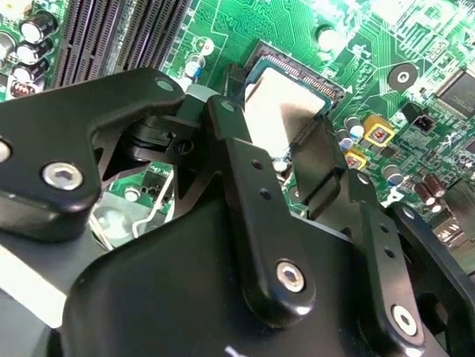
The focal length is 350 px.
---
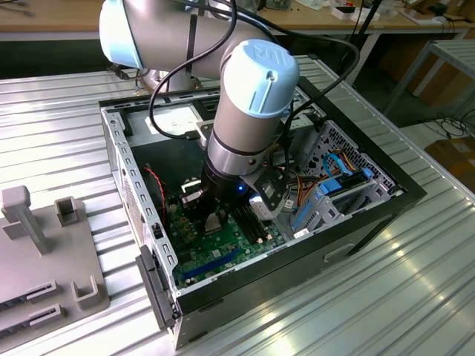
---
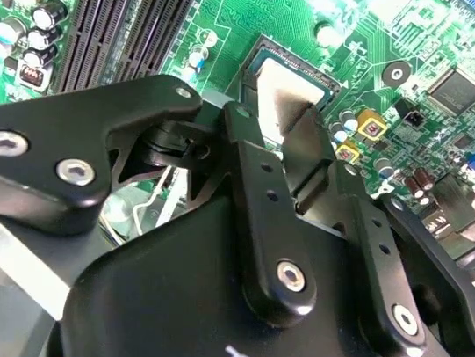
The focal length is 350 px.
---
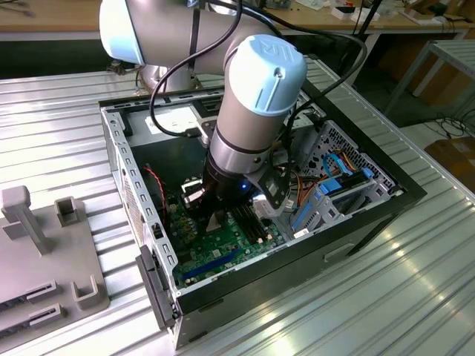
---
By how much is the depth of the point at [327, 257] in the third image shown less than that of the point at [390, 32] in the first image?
4.4 cm
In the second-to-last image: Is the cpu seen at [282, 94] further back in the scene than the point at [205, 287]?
yes
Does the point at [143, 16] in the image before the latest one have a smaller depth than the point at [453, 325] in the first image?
no
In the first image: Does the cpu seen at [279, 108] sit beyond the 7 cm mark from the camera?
yes
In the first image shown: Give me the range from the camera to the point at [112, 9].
12.3 cm
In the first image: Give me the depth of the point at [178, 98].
10.8 cm
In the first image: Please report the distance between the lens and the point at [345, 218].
10.6 cm
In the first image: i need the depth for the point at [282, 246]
7.2 cm
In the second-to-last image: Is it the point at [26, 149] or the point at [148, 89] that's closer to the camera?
the point at [26, 149]
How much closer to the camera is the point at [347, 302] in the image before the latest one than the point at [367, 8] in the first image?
4.7 cm
